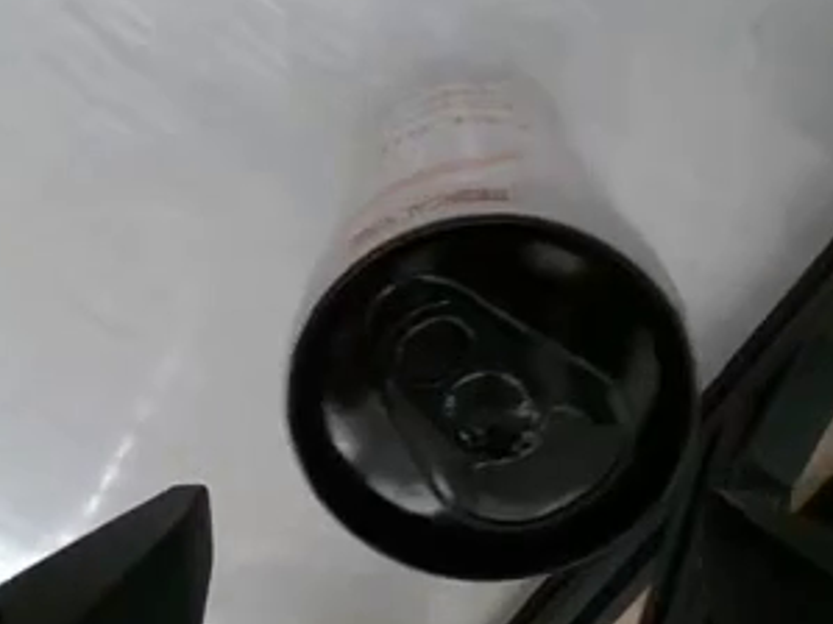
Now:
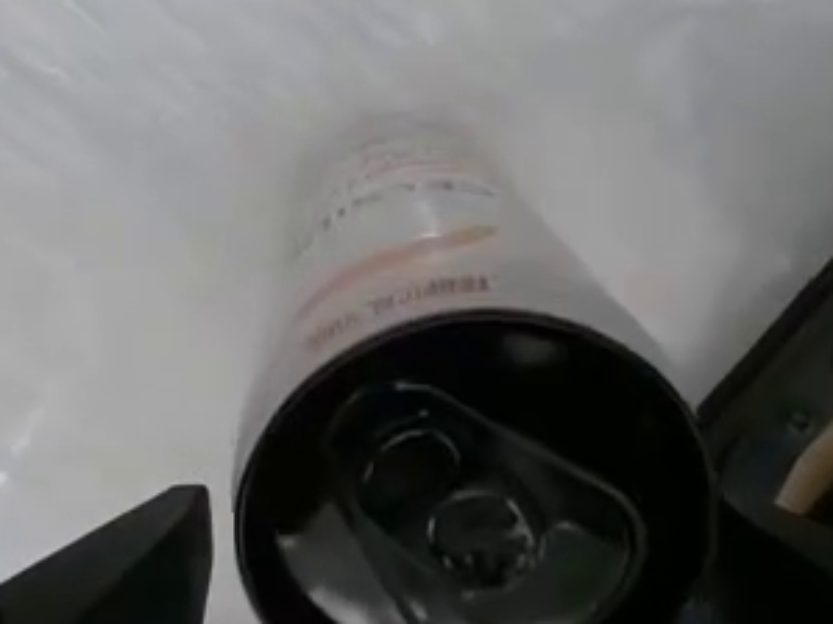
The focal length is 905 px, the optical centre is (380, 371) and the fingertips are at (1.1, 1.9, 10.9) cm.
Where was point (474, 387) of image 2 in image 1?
[487, 281]
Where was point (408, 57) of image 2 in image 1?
[471, 6]
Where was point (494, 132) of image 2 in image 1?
[554, 73]
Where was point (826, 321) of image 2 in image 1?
out of view
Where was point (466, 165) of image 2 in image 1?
[517, 102]
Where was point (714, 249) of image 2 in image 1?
[776, 167]
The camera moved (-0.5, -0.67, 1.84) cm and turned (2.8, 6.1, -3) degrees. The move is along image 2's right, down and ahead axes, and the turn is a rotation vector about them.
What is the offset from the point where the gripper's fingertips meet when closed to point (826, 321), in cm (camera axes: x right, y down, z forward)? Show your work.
Same point in image 1: out of view, so can't triangulate
Depth by eye ~ 23.5 cm
Right of the camera = (x - centre x) * depth / focal length = (826 - 380) * 23.5 / 905 = 11.6 cm
Down from the camera = (y - centre y) * depth / focal length = (321 - 371) * 23.5 / 905 = -1.3 cm
Offset = (right, down, depth) - fingertips = (11.6, -1.3, 23.5) - (1.1, 1.9, 10.9) = (10.5, -3.2, 12.6) cm
Between the fingers? no
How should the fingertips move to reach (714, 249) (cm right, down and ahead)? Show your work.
Same point in image 1: (776, 167)
Lens distortion: small
Corrected for the turn = (776, 167) rotated by (-2.8, -6.1, 3) degrees = (671, 238)
Parallax in x = 671 - 714 = -43 px
Pixels from centre = 671 - 380 = 291 px
Depth = (focal length * move right - pixels from centre * move ahead) / parallax = (905 * (-0.5) - 291 * 1.84) / (-43) = (-452.5 - 535.44) / (-43) = -987.94 / (-43) = 23.0 cm
Right of the camera = (x - centre x) * depth / focal length = (714 - 380) * 23.0 / 905 = 8.5 cm
Down from the camera = (y - centre y) * depth / focal length = (249 - 371) * 23.0 / 905 = -3.1 cm
Offset = (right, down, depth) - fingertips = (8.5, -3.1, 23.0) - (1.1, 1.9, 10.9) = (7.4, -5.0, 12.1) cm
Between the fingers? no
